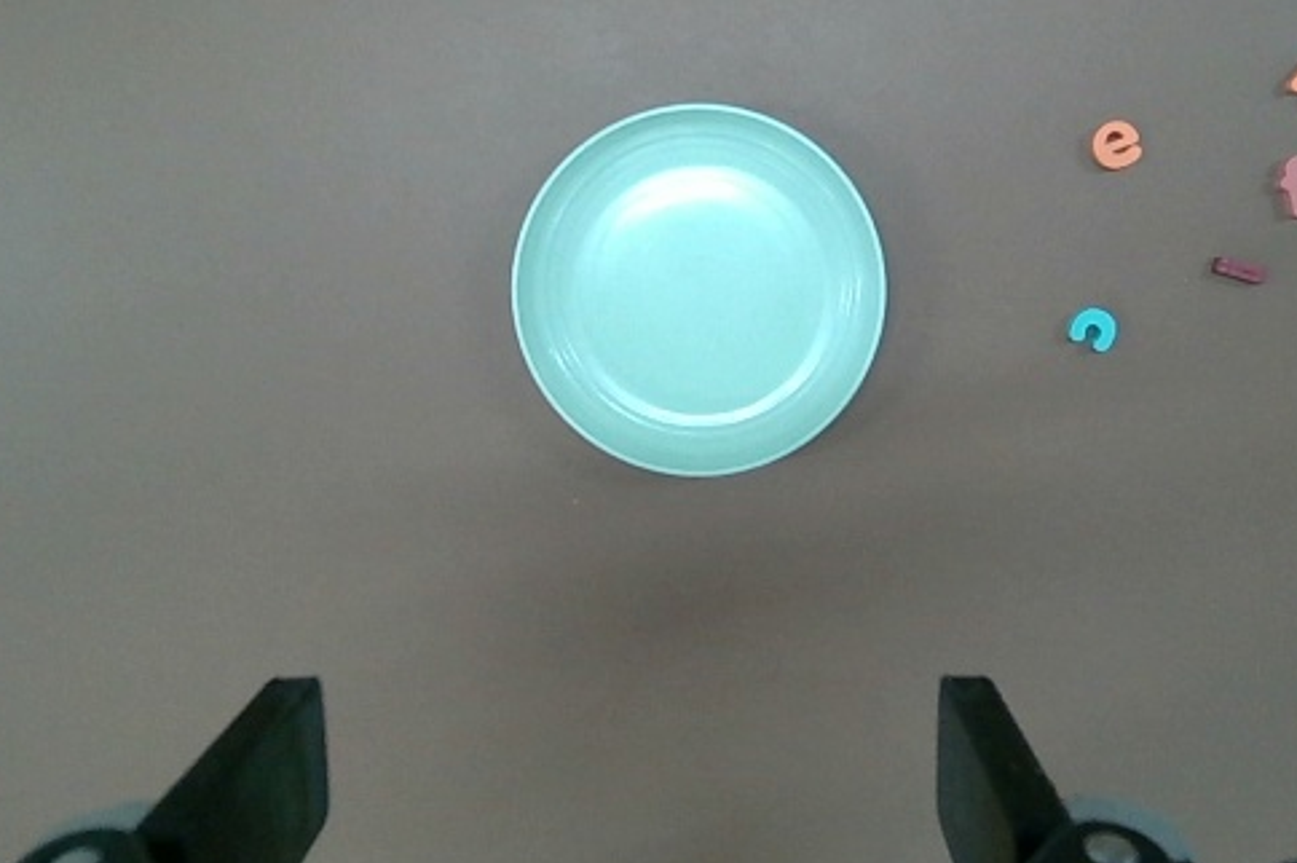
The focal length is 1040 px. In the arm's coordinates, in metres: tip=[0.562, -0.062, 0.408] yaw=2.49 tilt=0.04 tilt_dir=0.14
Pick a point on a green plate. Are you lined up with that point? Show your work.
Green plate: at (700, 282)
Going straight down, the gripper lands at: (703, 333)
Error right in the image ≈ -0.001 m
Error up in the image ≈ 0.028 m
Image right, in the arm's axes = (cos(yaw), sin(yaw)) = (cos(2.49), sin(2.49)) = (-0.795, 0.606)
Image up, in the arm's axes = (-sin(yaw), cos(yaw)) = (-0.606, -0.795)
Move = error right × image right + error up × image up = -0.001 × (-0.795, 0.606) + 0.028 × (-0.606, -0.795) = (-0.016, -0.023) m
Target = tip + move = (0.562, -0.062) + (-0.016, -0.023) = (0.546, -0.085) m
Distance to move = √((-0.016)² + (-0.023)²) = 0.028 m
Lined up (within 0.02 m)? 0.028 ≥ 0.02, so no
